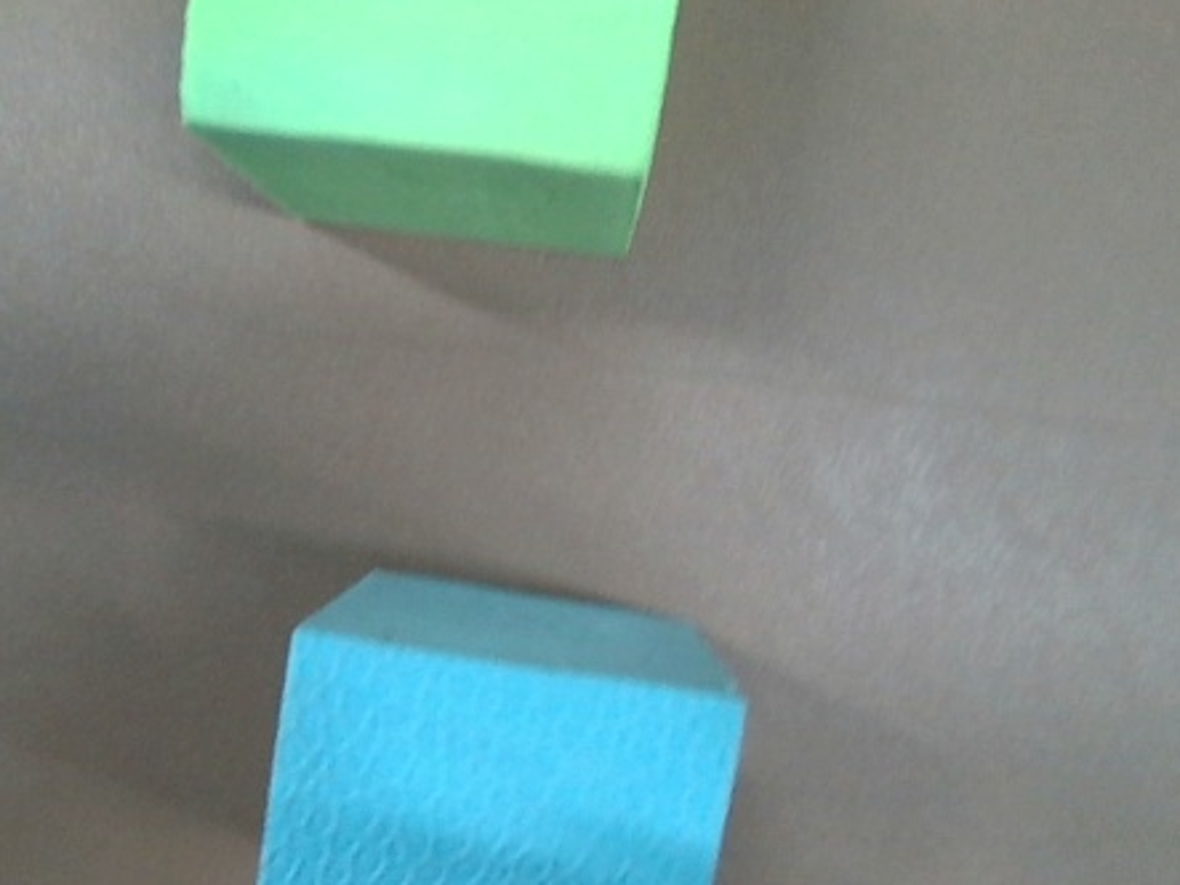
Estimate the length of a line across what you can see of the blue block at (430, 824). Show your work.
Physical size ≈ 5.7 cm
Edge pixels: (273, 793), (710, 879)
Size in the image = sqrt((710 - 273)^2 + (879 - 793)^2) = 445 px
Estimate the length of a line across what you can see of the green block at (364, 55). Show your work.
Physical size ≈ 5.6 cm
Edge pixels: (185, 38), (665, 84)
Size in the image = sqrt((665 - 185)^2 + (84 - 38)^2) = 482 px
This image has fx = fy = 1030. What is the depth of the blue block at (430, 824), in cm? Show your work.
Depth = focal length * physical size / size in the image = 1030 * 5.7 / 445 = 13.2 cm
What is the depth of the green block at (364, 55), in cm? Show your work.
Depth = focal length * physical size / size in the image = 1030 * 5.6 / 482 = 12.0 cm
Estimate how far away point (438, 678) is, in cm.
13.1
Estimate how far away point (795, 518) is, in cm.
18.5
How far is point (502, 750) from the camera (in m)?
0.130
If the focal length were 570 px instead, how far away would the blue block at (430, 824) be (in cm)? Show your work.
Depth = focal length * physical size / size in the image = 570 * 5.7 / 445 = 7.3 cm
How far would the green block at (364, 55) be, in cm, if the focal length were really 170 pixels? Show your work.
Depth = focal length * physical size / size in the image = 170 * 5.6 / 482 = 2.0 cm
